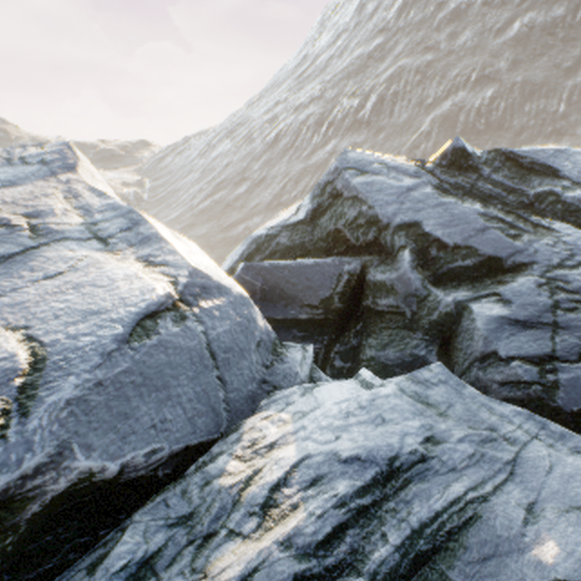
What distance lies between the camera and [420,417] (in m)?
6.98

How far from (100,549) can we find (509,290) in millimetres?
7804

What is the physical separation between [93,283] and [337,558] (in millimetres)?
5162

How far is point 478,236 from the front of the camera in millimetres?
11526

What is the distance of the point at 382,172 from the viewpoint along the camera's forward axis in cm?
1363

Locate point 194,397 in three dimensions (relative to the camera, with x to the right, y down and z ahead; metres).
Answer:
(-1.17, 1.37, 7.33)

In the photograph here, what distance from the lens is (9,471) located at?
210 inches

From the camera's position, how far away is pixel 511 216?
1208 centimetres

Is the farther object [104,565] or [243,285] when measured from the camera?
[243,285]

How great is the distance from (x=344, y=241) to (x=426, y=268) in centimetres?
261

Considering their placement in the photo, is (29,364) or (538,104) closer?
(29,364)

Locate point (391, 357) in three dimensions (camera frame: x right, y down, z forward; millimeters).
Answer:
(2057, 1375, 11363)

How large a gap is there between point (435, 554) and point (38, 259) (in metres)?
6.95

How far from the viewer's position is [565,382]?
8.43m

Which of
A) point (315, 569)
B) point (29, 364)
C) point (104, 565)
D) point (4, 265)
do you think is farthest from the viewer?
point (4, 265)

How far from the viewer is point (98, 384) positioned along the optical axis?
6372 millimetres

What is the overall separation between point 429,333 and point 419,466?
5339 mm

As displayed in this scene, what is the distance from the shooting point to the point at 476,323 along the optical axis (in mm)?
9758

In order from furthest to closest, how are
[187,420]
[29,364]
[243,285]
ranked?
[243,285] > [187,420] > [29,364]

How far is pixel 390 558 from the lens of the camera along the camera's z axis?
5.09 metres

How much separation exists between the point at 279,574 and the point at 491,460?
2.75 meters

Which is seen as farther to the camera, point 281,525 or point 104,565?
point 104,565

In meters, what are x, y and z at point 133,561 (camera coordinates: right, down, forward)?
(-1.59, 2.78, 5.81)
